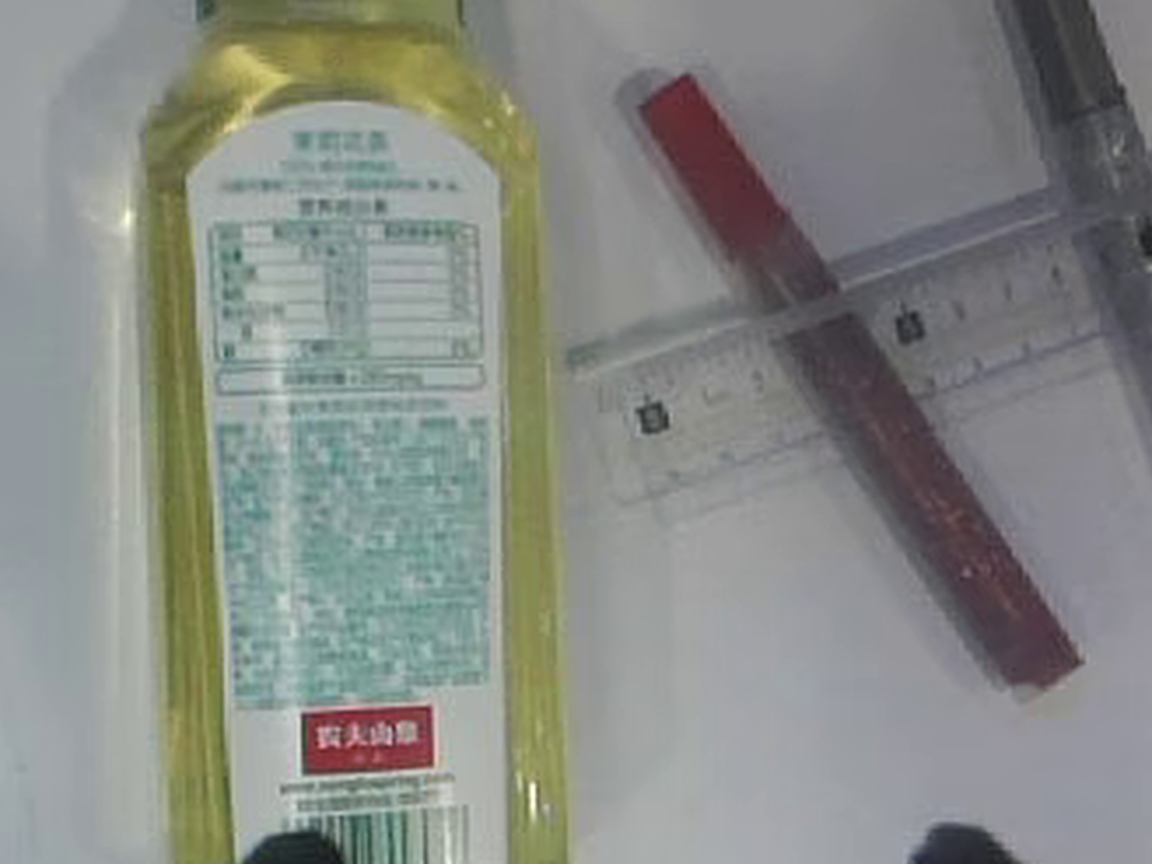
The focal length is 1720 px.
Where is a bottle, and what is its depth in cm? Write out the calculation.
Location: (344, 383)
Edges: (145, 365), (547, 343)
Apparent span = √((547 − 145)² + (365 − 343)²) = 403 px
True span ≈ 5.8 cm
Distance from the camera = focal length × true span ÷ apparent span = 1720 × 5.8 ÷ 403 = 24.8 cm
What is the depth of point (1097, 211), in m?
0.32
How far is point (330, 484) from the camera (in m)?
0.24
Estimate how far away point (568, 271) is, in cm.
31.2
